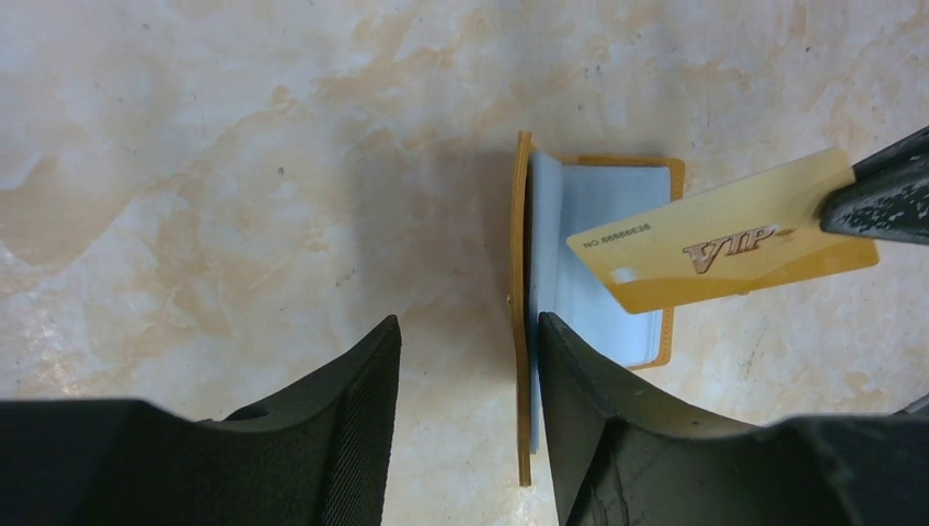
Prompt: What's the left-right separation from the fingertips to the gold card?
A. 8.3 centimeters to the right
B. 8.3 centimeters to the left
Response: A

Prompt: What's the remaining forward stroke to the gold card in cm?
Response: 2.2 centimeters

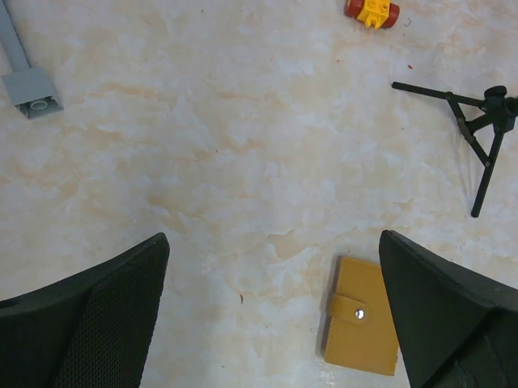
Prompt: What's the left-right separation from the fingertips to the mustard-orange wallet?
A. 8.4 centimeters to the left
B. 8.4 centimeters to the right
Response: B

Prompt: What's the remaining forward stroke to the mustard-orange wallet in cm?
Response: 2.4 centimeters

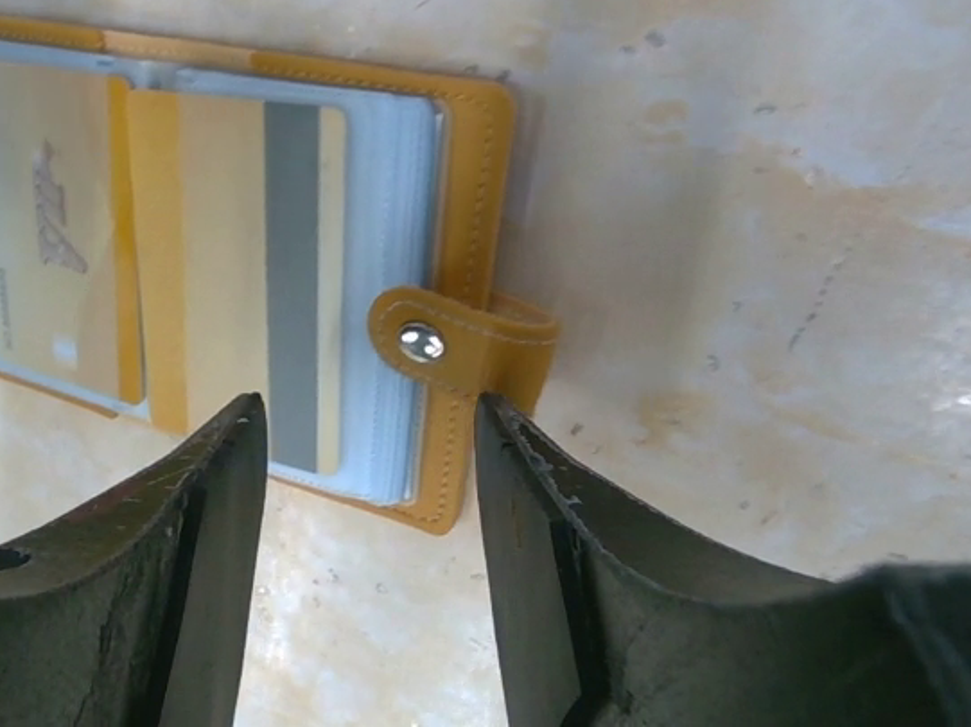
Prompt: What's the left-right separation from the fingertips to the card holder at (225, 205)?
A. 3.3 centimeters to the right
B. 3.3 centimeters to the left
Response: B

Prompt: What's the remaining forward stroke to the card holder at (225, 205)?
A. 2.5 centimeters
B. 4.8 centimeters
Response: B

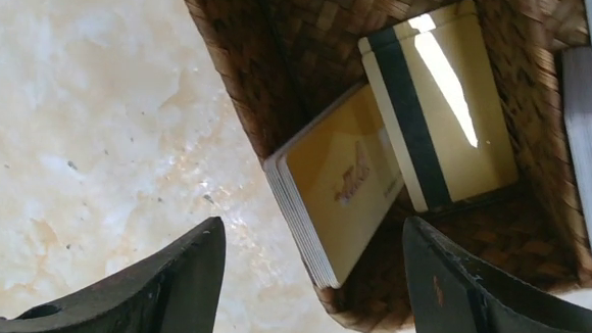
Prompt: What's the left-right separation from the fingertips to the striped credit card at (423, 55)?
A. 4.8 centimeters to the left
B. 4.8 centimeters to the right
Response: B

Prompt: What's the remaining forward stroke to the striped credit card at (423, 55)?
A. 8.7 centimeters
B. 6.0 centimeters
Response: A

